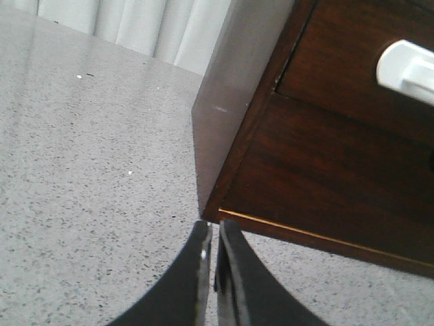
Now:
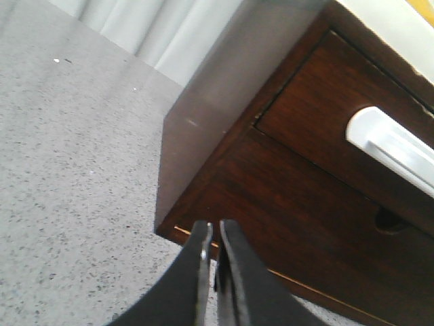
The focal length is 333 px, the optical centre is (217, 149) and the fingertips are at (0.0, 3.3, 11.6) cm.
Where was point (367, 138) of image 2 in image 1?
[402, 77]
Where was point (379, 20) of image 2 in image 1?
out of view
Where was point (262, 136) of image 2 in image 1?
[287, 100]
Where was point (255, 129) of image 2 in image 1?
[277, 94]
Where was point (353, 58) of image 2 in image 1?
out of view
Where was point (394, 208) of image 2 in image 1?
out of view
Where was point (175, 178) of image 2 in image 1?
[210, 164]
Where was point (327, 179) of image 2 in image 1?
[367, 131]
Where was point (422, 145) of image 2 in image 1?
out of view
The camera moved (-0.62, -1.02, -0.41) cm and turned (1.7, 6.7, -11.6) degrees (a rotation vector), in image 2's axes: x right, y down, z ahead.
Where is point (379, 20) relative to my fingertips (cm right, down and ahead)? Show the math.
Same point in image 1: out of view, so can't triangulate
Depth ≈ 23.7 cm
Right of the camera ≈ 11.4 cm
Down from the camera ≈ -9.0 cm
Offset = (right, down, depth) - fingertips = (11.4, -9.0, 23.7) - (0.0, 3.3, 11.6) = (11.4, -12.3, 12.1) cm
Would closing now pinch that exact spot? no
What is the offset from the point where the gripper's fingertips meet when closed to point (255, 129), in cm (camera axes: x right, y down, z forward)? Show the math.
Same point in image 1: (277, 94)
Lens distortion: small
With the camera's turn undone = (277, 94) rotated by (-1.7, -6.7, 11.6) degrees = (246, 114)
Disparity in y = 114 - 129 = -15 px
Pixels from centre = 114 - 149 = -35 px
Depth = (focal length * move down - pixels from centre * move ahead) / disparity = (333 * (-1.02) - (-35) * (-0.41)) / (-15) = (-339.66 - 14.35) / (-15) = -354.01 / (-15) = 23.6 cm
Right of the camera = (x - centre x) * depth / focal length = (255 - 217) * 23.6 / 333 = 2.7 cm
Down from the camera = (y - centre y) * depth / focal length = (129 - 149) * 23.6 / 333 = -1.4 cm
Offset = (right, down, depth) - fingertips = (2.7, -1.4, 23.6) - (0.0, 3.3, 11.6) = (2.7, -4.7, 12.0) cm
Would closing now pinch that exact spot? no
